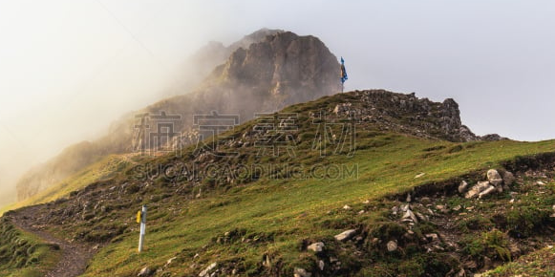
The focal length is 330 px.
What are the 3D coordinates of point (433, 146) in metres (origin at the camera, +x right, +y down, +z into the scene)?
(18.58, 1.08, 41.92)

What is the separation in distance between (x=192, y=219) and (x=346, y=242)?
2552cm

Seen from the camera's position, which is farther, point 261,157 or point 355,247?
point 261,157

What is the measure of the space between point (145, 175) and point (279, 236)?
46.0m

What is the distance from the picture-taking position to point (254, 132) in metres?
63.4

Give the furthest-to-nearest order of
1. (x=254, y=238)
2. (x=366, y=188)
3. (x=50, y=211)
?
(x=50, y=211), (x=366, y=188), (x=254, y=238)

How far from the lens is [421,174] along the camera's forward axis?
27178 mm

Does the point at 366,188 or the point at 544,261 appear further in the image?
the point at 366,188

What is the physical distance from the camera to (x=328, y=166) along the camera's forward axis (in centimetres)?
4447

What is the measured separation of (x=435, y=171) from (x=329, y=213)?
39.3ft

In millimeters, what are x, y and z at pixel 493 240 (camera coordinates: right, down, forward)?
(8968, 4307, 14682)

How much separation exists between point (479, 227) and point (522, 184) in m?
5.39

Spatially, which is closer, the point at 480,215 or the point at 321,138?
the point at 480,215

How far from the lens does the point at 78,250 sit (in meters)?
35.5

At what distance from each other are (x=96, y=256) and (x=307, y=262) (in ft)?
91.9

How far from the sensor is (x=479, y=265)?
44.9 feet

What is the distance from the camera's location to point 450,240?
15.5 meters

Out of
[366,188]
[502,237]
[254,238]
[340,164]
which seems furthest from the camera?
[340,164]

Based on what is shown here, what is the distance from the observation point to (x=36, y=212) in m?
54.2

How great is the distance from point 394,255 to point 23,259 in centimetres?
3553

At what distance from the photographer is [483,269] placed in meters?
13.3

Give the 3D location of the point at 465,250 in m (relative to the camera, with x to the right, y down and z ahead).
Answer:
(7.79, 4.74, 14.52)

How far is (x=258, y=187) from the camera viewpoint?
42400 millimetres
